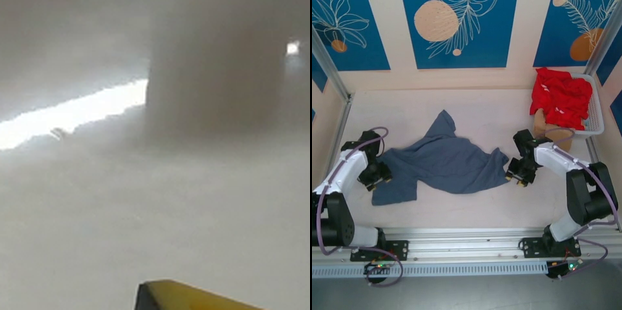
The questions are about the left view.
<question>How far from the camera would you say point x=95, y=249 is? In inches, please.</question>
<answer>Roughly 5.0 inches from the viewpoint.</answer>
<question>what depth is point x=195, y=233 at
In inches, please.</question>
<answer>Looks like 4.9 inches.</answer>
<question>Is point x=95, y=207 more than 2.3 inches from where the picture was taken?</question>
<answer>Yes.</answer>
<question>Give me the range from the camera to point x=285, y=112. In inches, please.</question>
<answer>I'd say 4.2 inches.</answer>
